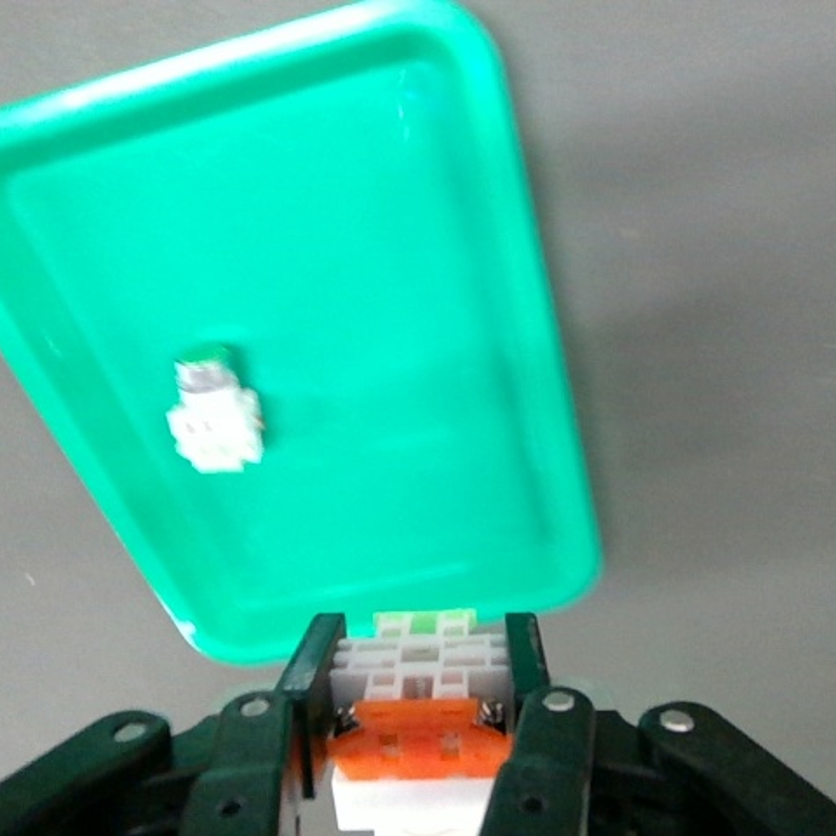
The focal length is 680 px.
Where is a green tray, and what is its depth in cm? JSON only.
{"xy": [298, 195], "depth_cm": 32.0}
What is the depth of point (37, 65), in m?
0.292
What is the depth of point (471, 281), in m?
0.341
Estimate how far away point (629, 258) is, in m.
0.337
